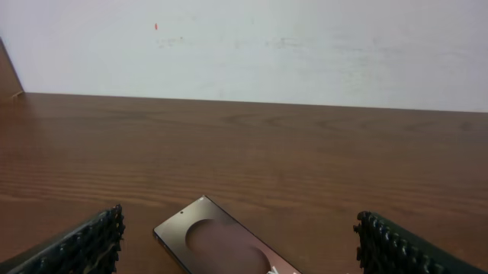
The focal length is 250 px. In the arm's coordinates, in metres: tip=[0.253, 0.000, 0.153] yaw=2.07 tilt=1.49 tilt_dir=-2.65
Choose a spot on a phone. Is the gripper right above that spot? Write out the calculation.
Phone: pixel (212, 246)
Spot straight below the gripper: below the image
Gap right in the image ≈ -0.027 m
Gap up in the image ≈ 0.103 m
Image right, in the arm's axes = (cos(yaw), sin(yaw)) = (cos(2.07), sin(2.07)) = (-0.479, 0.878)
Image up, in the arm's axes = (-sin(yaw), cos(yaw)) = (-0.878, -0.479)
Move = gap right × image right + gap up × image up = -0.027 × (-0.479, 0.878) + 0.103 × (-0.878, -0.479) = (-0.078, -0.073) m
New position = tip + move = (0.253, 0.000) + (-0.078, -0.073) = (0.175, -0.073) m
Length of the move = √((-0.078)² + (-0.073)²) = 0.107 m
Lined up (within 0.02 m)? 0.107 ≥ 0.02, so no
